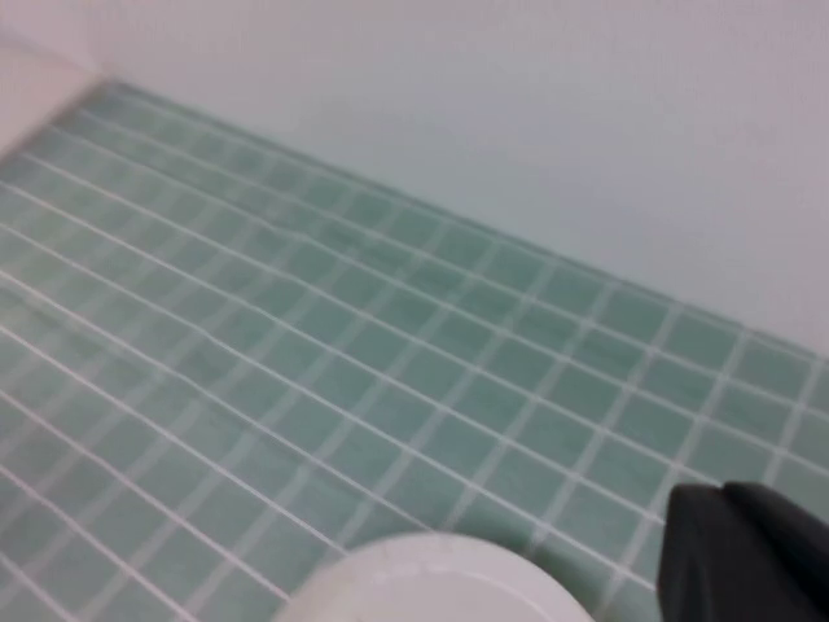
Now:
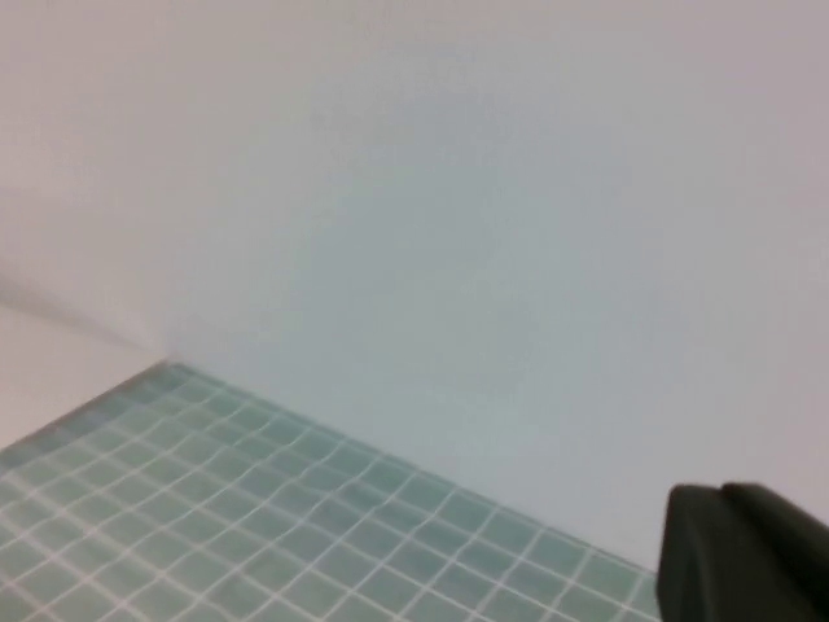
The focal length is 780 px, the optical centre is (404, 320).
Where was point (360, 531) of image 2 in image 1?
[341, 278]
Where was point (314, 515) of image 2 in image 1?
[287, 261]
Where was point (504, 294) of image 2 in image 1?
out of view
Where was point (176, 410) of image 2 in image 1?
[123, 142]
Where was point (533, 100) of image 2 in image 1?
out of view
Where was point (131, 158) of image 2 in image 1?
out of view
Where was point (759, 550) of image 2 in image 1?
on the gripper
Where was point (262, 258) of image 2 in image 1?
out of view
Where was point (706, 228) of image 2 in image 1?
out of view
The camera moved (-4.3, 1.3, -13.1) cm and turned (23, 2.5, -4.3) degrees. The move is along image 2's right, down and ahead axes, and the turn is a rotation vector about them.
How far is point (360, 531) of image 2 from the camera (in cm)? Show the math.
Same point in image 1: (341, 278)
Lens distortion: small
Corrected for the turn = (341, 278) rotated by (-23, -2.5, 4.3) degrees = (292, 596)
Disparity in x = 292 - 360 = -68 px
Pixels from centre = 292 - 404 = -112 px
Depth = (focal length * move right - pixels from centre * move ahead) / disparity = (780 * (-4.3) - (-112) * (-13.1)) / (-68) = (-3354 - 1467.2) / (-68) = -4821.2 / (-68) = 70.9 cm
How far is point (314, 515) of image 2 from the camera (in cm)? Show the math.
Same point in image 1: (287, 261)
Lens distortion: small
Corrected for the turn = (287, 261) rotated by (-23, -2.5, 4.3) degrees = (237, 573)
Disparity in x = 237 - 314 = -77 px
Pixels from centre = 237 - 404 = -167 px
Depth = (focal length * move right - pixels from centre * move ahead) / disparity = (780 * (-4.3) - (-167) * (-13.1)) / (-77) = (-3354 - 2187.7) / (-77) = -5541.7 / (-77) = 72.0 cm
